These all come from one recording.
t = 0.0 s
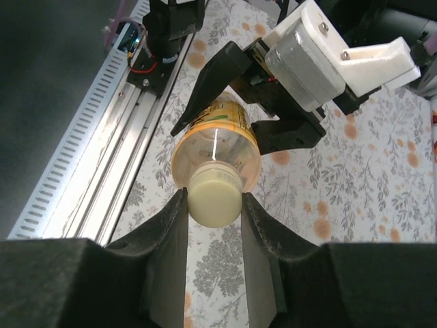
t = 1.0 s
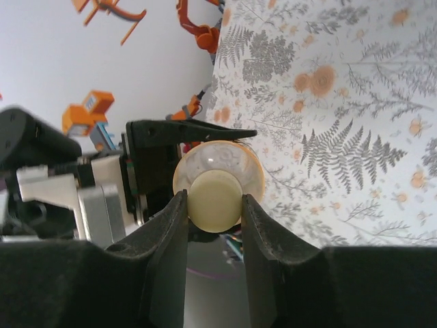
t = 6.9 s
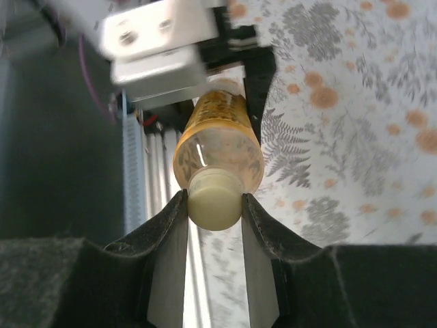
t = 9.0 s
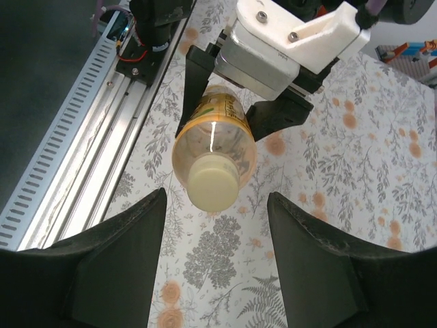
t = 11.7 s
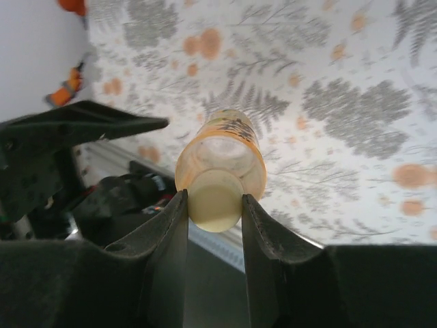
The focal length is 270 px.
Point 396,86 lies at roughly twenty-nine centimetres from the camera.
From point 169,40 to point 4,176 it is thirty-eight centimetres.
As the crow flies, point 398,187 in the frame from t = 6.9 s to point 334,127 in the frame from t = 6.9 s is thirteen centimetres.
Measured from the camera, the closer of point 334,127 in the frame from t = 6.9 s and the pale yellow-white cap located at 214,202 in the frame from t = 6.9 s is the pale yellow-white cap located at 214,202 in the frame from t = 6.9 s.
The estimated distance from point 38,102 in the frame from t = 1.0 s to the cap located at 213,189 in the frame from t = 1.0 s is sixty-four centimetres.
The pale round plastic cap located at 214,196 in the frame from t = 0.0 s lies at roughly fourteen centimetres from the camera.
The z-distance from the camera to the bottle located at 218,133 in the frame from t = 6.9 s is seventeen centimetres.
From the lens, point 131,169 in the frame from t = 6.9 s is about fifty-one centimetres away.
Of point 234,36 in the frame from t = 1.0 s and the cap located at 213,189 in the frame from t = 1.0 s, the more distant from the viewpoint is point 234,36 in the frame from t = 1.0 s.
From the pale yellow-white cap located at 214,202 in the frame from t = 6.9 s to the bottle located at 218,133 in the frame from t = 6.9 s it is five centimetres.
